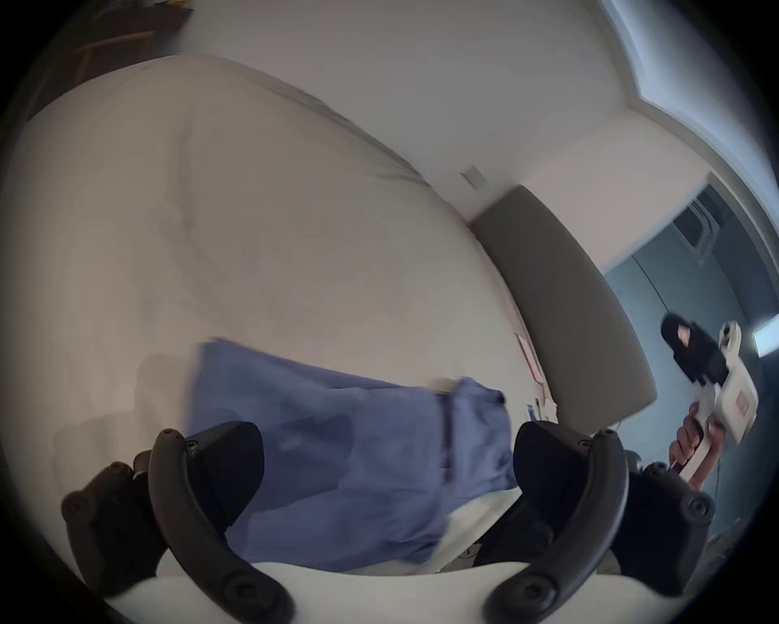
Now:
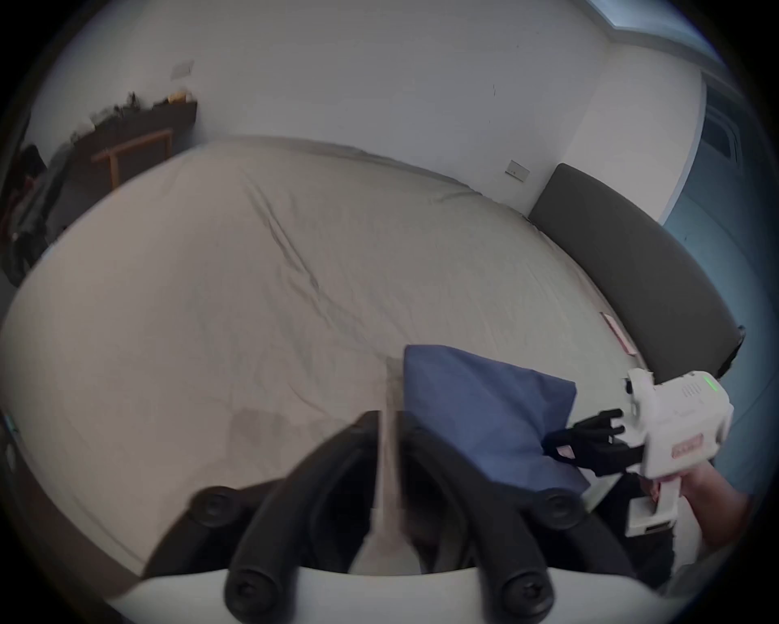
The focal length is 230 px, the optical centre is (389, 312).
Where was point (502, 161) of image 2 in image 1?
[461, 162]
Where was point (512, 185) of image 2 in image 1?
[464, 187]
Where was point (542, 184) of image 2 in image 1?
[494, 198]
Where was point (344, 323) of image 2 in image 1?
[201, 277]
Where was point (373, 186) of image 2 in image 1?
[316, 139]
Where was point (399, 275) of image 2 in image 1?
[293, 234]
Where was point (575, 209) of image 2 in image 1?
[517, 230]
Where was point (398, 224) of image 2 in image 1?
[322, 182]
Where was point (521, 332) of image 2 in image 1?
[421, 332]
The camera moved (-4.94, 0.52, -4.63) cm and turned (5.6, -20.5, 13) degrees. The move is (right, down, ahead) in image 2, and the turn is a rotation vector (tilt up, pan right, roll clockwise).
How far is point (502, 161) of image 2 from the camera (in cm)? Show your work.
Same point in image 1: (461, 162)
Lens distortion: too large to triangulate
Estimated depth: about 112.3 cm
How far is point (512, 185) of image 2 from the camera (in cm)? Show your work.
Same point in image 1: (464, 187)
Lens distortion: too large to triangulate
Estimated depth: about 124.3 cm
